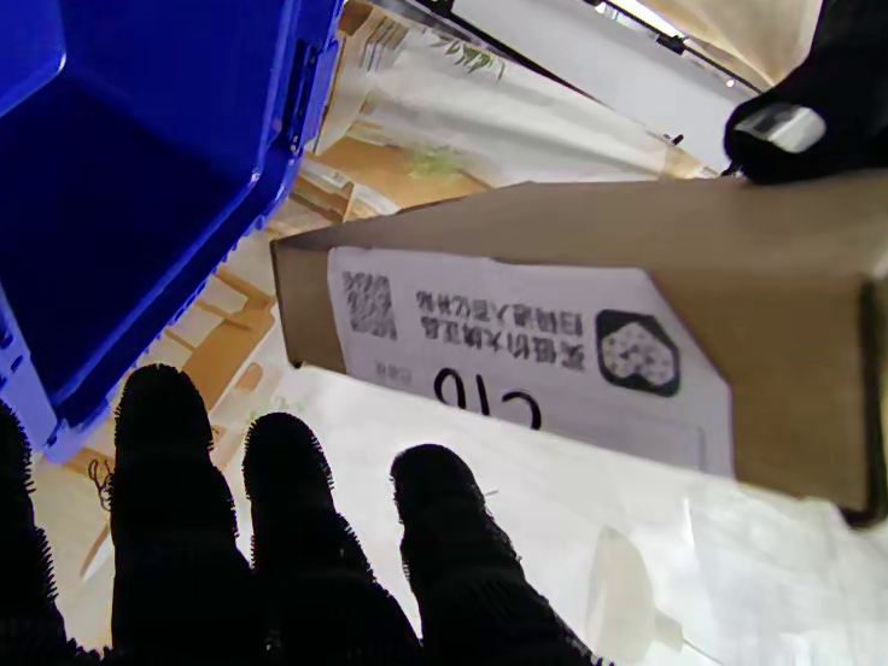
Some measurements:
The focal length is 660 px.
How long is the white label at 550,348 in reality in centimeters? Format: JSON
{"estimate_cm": 8}

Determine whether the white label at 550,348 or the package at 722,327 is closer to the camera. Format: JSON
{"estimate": "package"}

